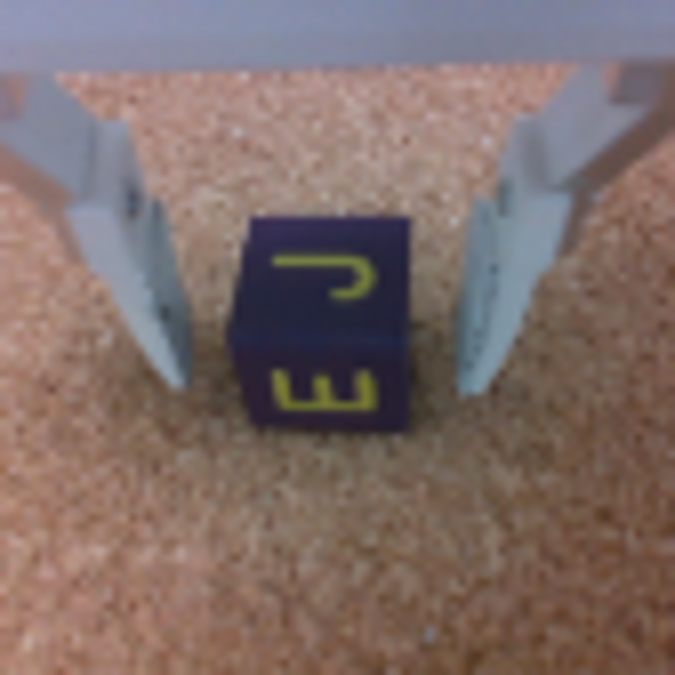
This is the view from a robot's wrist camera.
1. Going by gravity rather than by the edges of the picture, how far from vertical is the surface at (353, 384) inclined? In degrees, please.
3°.
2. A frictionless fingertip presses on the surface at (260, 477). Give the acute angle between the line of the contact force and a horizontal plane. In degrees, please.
90°.
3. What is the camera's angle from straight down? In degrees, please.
37°.
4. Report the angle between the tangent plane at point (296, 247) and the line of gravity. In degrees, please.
88°.
